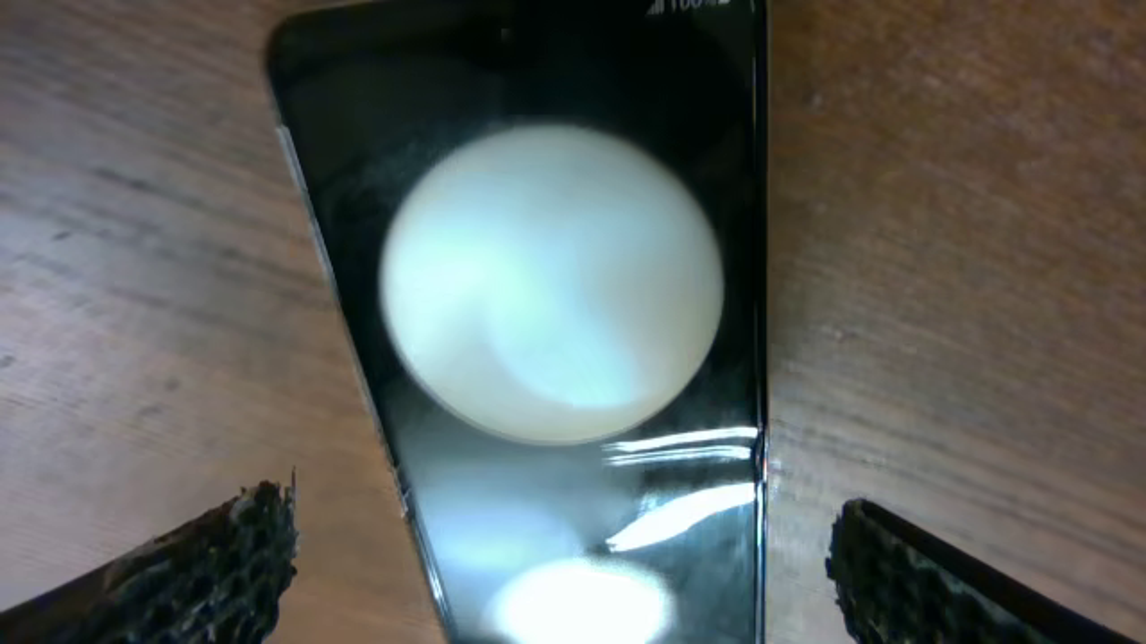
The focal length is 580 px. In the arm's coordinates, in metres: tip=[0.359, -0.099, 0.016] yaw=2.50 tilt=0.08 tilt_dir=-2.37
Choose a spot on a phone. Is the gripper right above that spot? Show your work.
Phone: at (591, 539)
Spot straight below the gripper: (567, 452)
Error right in the image ≈ 0.005 m
Error up in the image ≈ -0.021 m
Image right, in the arm's axes = (cos(yaw), sin(yaw)) = (cos(2.50), sin(2.50)) = (-0.801, 0.598)
Image up, in the arm's axes = (-sin(yaw), cos(yaw)) = (-0.598, -0.801)
Move = error right × image right + error up × image up = 0.005 × (-0.801, 0.598) + (-0.021) × (-0.598, -0.801) = (0.009, 0.020) m
Target = tip + move = (0.359, -0.099) + (0.009, 0.020) = (0.368, -0.079) m
Length of the move = √(0.009² + 0.020²) = 0.022 m
Lined up (within 0.02 m)? 0.022 ≥ 0.02, so no
